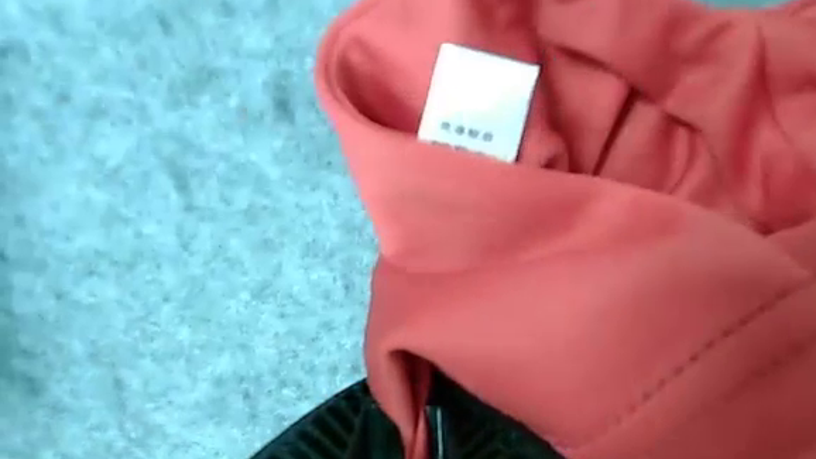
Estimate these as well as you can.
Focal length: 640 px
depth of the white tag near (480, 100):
10.5 cm
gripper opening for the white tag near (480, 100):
1.7 cm
